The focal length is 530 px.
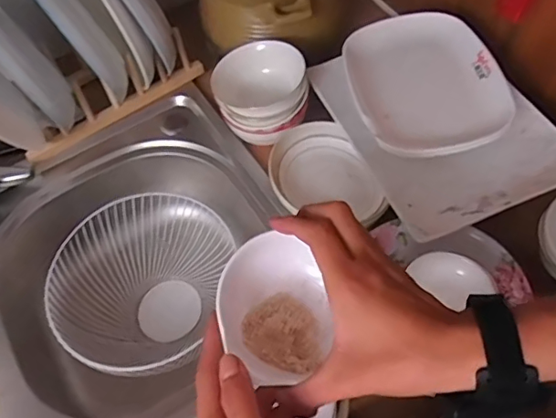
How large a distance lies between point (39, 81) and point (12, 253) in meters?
0.233

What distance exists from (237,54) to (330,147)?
0.171 m

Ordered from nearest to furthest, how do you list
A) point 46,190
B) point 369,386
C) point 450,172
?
point 369,386, point 450,172, point 46,190

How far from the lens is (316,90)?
0.676 m

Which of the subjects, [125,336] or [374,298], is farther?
[125,336]

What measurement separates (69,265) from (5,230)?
97 millimetres

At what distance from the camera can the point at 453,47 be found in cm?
61.6

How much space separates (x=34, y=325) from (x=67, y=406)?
11.2 centimetres

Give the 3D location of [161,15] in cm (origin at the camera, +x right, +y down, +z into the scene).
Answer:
(-14.9, -24.7, 68.1)

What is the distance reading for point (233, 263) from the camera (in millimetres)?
390

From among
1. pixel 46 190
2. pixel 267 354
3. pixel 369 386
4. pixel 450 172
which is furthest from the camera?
pixel 46 190

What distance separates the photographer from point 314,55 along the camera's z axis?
2.373 feet

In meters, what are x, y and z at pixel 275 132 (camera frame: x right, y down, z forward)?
(-0.003, -0.094, 0.656)

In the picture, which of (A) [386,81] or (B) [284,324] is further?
(A) [386,81]

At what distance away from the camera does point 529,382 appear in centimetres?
31.9

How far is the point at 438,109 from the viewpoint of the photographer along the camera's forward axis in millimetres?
596

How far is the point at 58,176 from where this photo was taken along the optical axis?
745mm

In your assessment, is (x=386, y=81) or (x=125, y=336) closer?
(x=386, y=81)

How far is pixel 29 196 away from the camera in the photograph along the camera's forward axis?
74.0cm

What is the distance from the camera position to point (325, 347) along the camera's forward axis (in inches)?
16.00

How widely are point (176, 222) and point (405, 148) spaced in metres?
0.388

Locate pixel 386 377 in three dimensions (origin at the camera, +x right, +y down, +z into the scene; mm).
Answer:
(68, 105, 333)

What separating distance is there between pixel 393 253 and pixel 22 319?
1.564ft
